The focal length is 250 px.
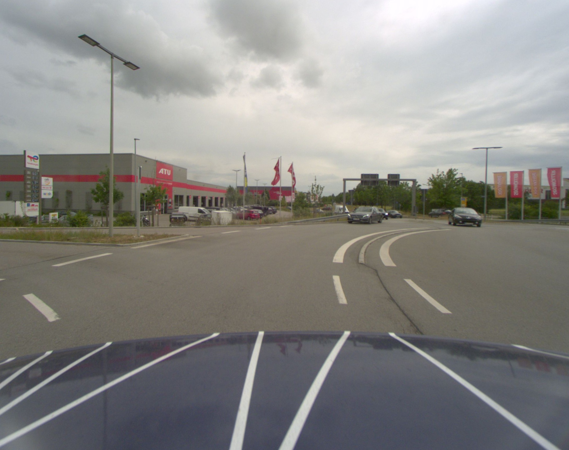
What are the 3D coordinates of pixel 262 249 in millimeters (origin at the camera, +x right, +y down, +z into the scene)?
(-835, 859, 9214)

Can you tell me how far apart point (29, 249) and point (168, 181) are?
121ft

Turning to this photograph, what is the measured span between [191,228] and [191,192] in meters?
41.7

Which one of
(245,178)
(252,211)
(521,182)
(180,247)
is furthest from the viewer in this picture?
(521,182)

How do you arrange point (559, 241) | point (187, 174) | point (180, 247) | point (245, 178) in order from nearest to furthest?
point (180, 247), point (559, 241), point (245, 178), point (187, 174)

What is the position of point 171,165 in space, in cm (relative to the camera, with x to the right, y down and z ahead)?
(-2072, -1068, 4361)

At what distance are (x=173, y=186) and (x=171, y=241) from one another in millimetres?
38849

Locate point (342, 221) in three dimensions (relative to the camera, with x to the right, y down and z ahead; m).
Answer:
(5.48, -0.44, 25.46)

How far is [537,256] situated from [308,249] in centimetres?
714

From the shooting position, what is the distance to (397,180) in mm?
45294

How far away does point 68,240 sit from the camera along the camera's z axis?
402 inches

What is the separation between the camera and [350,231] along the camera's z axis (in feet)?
52.0

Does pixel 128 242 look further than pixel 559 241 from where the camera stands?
No

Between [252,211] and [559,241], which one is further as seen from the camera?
[252,211]

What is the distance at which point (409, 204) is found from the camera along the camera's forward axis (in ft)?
236

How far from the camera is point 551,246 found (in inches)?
456

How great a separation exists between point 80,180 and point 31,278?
125 feet

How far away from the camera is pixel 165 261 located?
696 centimetres

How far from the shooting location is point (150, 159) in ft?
122

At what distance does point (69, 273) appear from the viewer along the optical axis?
576cm

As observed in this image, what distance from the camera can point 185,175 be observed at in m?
49.6

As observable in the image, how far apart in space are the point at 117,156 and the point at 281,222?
2731 cm
